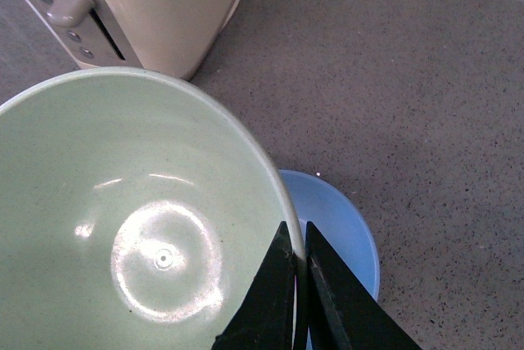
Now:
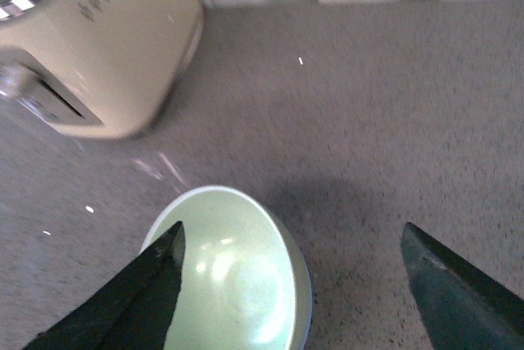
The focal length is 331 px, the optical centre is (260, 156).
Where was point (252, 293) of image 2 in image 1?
hidden
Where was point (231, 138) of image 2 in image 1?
[274, 105]
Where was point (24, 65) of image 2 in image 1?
out of view
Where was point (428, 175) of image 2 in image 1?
[475, 169]
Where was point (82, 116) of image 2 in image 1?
[123, 57]
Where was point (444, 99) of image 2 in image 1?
[493, 98]
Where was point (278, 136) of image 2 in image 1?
[324, 110]
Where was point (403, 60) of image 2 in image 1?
[455, 53]
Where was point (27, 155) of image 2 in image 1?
hidden
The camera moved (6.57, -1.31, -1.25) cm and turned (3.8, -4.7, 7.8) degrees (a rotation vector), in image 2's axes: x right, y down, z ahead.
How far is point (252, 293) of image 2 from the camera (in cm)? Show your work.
Match in image 1: hidden, so can't triangulate
Depth: about 25.7 cm
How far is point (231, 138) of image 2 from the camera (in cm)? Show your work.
Match in image 1: (274, 105)
Lens distortion: small
Corrected for the turn = (274, 105) rotated by (-3.8, 4.7, -7.8) degrees = (295, 124)
Shift in x = 295 - 231 = 64 px
Pixels from centre = 295 - 260 = 35 px
Depth = (focal length * move right - pixels from centre * move ahead) / shift = (331 * 6.57 - 35 * (-1.25)) / 64 = (2174.67 - (-43.75)) / 64 = 2218.42 / 64 = 34.7 cm
